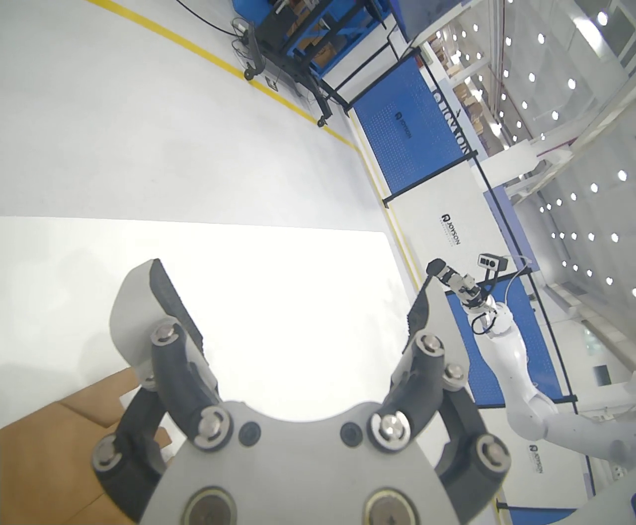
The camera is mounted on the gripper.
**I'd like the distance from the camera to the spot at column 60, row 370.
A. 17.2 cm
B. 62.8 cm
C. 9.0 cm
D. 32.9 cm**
A.

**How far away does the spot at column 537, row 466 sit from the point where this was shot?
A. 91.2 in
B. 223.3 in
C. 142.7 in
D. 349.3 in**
A.

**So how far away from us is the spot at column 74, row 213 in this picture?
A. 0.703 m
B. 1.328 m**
A.

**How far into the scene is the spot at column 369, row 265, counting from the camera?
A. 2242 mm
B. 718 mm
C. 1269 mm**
B.

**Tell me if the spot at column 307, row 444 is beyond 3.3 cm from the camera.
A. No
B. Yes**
B.

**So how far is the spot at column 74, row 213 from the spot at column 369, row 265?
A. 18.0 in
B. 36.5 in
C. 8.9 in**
B.

